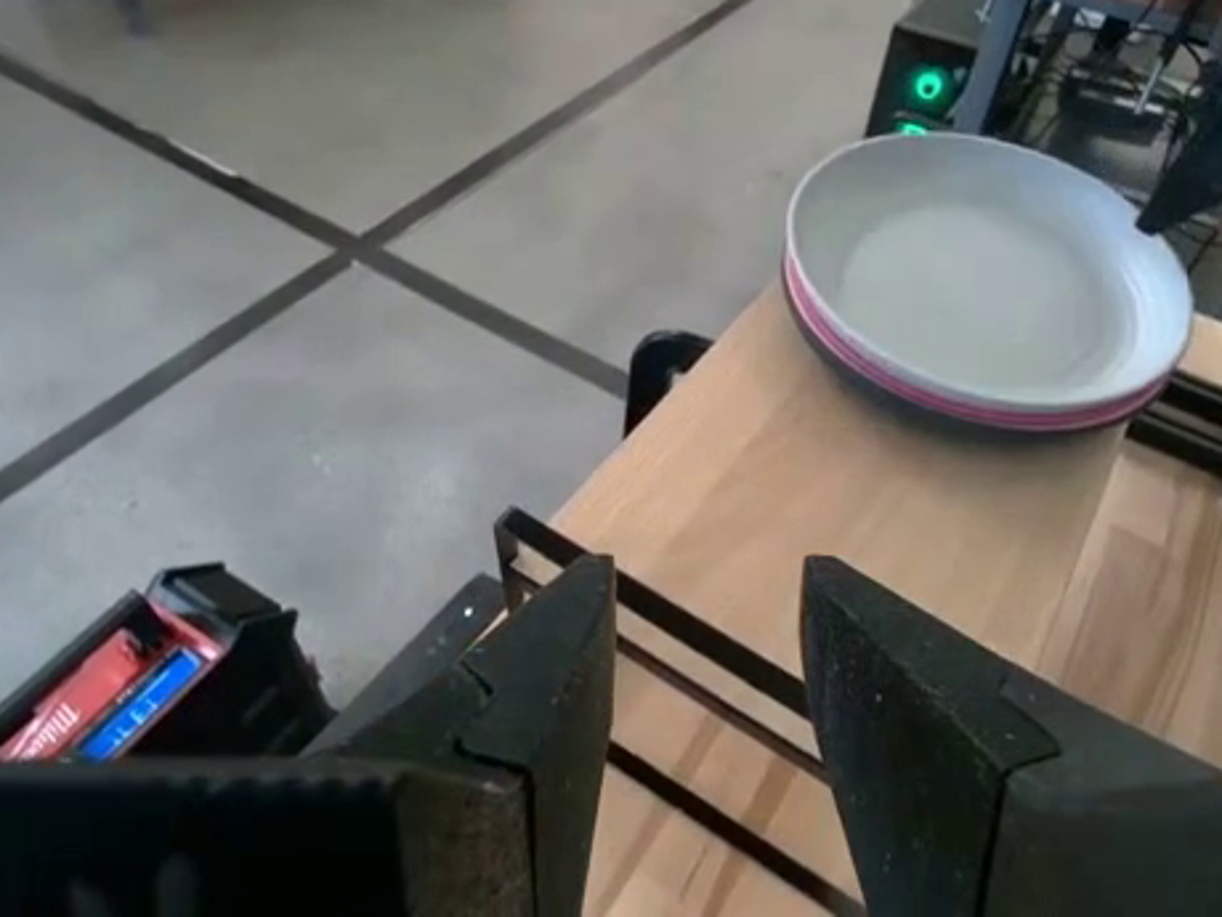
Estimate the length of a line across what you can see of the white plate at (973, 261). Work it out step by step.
Real span: about 19.6 cm
Edges: (789, 207), (1185, 339)
Span in the image = sqrt((1185 - 789)^2 + (339 - 207)^2) = 417 px
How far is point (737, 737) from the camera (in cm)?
45.8
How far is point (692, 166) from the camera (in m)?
2.414
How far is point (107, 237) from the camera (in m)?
2.079
